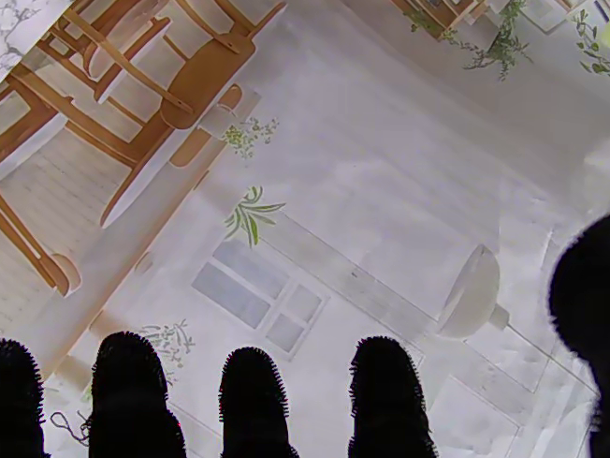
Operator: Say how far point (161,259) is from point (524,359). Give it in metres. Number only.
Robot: 0.500
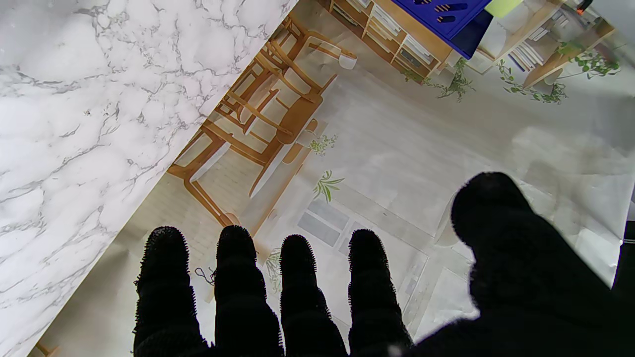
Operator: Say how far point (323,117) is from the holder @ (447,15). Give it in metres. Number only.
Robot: 0.357
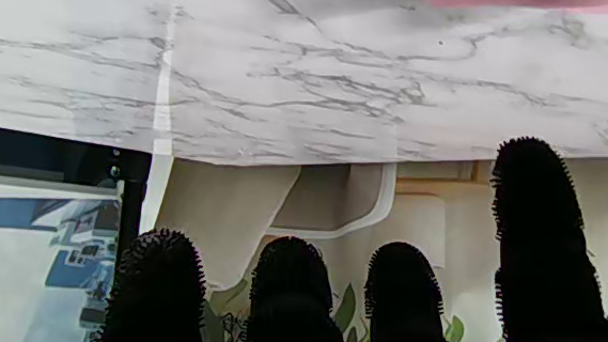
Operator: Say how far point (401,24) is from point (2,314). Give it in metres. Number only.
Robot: 1.511
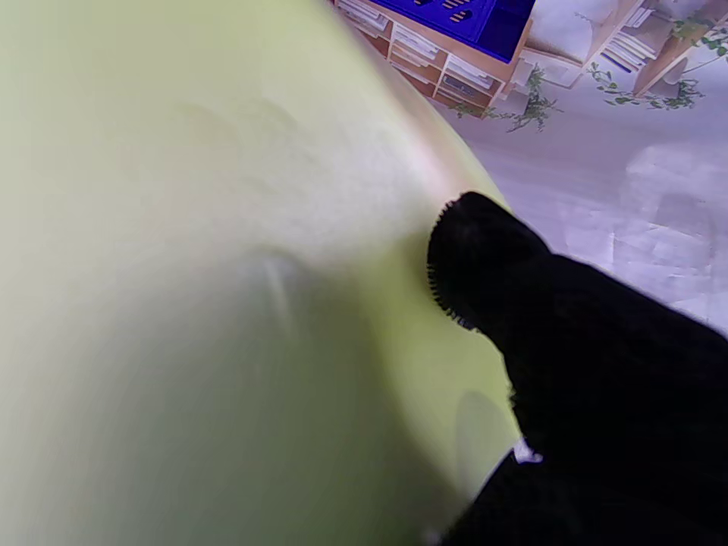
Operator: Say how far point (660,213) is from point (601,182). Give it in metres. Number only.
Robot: 0.118
